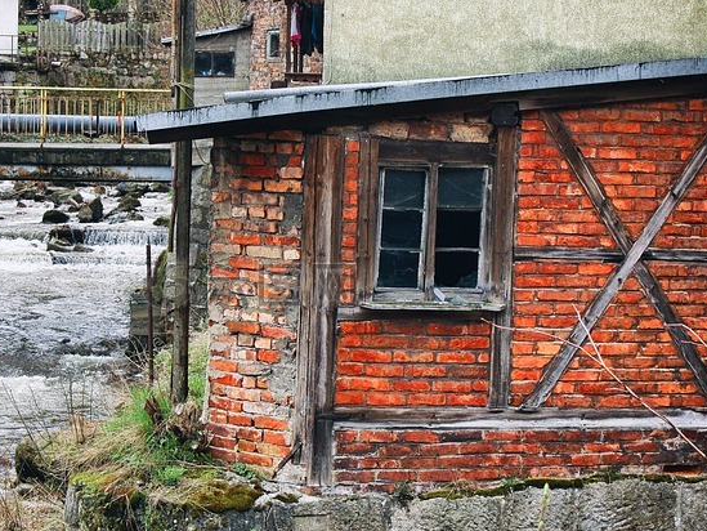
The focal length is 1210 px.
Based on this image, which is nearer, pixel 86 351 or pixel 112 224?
pixel 86 351

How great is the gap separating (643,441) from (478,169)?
2004 millimetres

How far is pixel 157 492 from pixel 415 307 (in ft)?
6.29

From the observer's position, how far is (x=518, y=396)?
7.64m

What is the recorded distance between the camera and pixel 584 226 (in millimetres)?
7675

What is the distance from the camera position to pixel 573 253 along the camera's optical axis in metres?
7.65

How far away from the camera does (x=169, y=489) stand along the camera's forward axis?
722cm

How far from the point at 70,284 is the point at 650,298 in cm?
1755

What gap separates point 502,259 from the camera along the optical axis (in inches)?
299

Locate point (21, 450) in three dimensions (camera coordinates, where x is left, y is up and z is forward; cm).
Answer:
(333, -186, 1189)

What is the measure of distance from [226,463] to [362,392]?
3.21 feet

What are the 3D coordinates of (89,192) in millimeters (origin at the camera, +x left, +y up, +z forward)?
(7534, 2086, 34080)

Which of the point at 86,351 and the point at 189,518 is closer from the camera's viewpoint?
the point at 189,518

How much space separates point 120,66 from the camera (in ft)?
138

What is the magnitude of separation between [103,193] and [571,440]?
2799 centimetres

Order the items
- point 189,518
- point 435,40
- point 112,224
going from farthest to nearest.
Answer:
1. point 112,224
2. point 435,40
3. point 189,518

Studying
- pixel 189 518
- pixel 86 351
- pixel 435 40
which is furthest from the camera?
pixel 86 351

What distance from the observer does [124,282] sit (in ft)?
78.8

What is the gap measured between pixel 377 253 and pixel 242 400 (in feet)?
4.07

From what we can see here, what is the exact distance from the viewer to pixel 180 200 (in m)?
8.55

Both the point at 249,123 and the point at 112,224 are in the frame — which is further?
the point at 112,224

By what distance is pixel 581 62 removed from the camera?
9.24m

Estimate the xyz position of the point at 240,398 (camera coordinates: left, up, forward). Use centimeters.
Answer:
(71, -83, 750)
